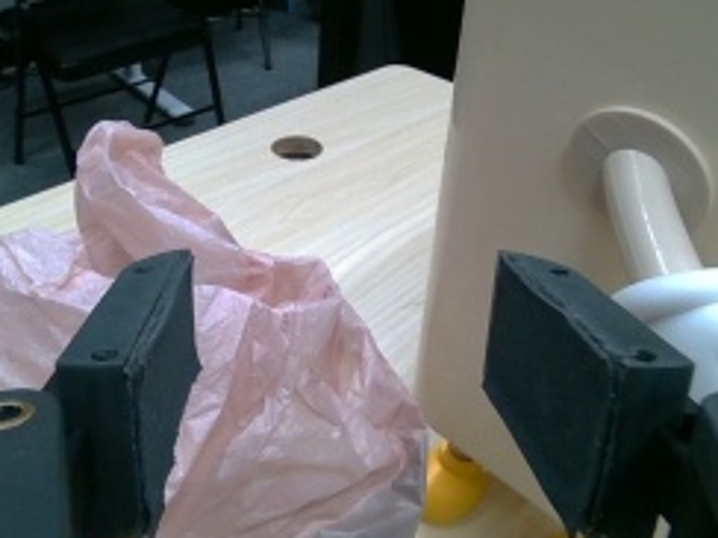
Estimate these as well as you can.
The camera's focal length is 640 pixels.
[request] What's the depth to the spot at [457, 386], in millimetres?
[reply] 252
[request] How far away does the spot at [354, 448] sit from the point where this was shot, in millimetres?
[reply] 184
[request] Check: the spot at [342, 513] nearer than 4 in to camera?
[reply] no
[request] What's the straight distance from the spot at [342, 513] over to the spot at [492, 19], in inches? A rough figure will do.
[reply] 6
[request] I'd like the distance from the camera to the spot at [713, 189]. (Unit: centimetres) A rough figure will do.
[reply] 15
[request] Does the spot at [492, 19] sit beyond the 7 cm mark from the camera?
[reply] yes
